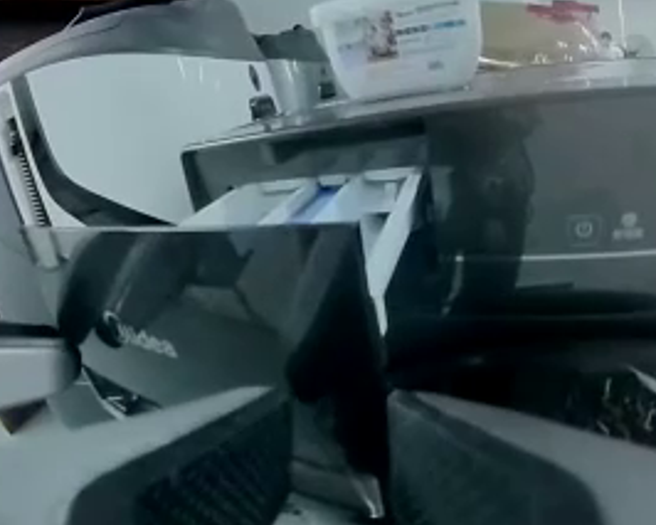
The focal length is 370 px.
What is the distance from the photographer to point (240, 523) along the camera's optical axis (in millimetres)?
83

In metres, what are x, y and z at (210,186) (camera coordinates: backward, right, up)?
(-0.296, -0.097, 0.062)

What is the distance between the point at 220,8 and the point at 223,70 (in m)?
0.150

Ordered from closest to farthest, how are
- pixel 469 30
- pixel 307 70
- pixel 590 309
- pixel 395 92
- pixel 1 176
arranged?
pixel 590 309 → pixel 469 30 → pixel 395 92 → pixel 1 176 → pixel 307 70

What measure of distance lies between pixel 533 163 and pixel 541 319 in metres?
0.096

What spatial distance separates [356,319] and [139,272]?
7.9 centimetres

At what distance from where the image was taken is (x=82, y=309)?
147 mm

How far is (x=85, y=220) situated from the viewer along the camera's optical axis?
504mm

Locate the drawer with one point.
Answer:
(321, 198)

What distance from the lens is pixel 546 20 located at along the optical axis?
2.304 feet

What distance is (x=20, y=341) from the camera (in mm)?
150

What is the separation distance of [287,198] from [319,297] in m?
0.182

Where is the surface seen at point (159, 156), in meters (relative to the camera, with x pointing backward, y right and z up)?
(-0.481, -0.236, 0.143)

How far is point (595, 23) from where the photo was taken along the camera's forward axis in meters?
0.685

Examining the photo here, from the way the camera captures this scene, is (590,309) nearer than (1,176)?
Yes

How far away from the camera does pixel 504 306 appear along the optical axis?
0.219 metres

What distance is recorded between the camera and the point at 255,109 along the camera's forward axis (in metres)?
0.614

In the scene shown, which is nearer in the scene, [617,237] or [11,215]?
[617,237]
